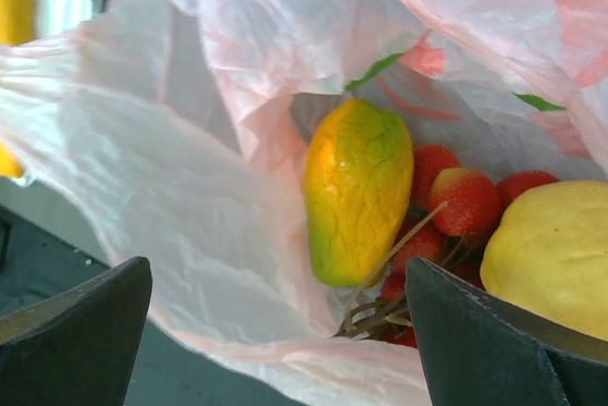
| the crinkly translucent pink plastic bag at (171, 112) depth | 20 centimetres |
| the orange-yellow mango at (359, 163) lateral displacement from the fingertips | Right 4 centimetres |
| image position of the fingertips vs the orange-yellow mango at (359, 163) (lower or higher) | Lower |
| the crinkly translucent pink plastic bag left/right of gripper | Left |
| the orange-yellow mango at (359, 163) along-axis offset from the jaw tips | 8 centimetres |
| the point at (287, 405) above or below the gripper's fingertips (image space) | Below |
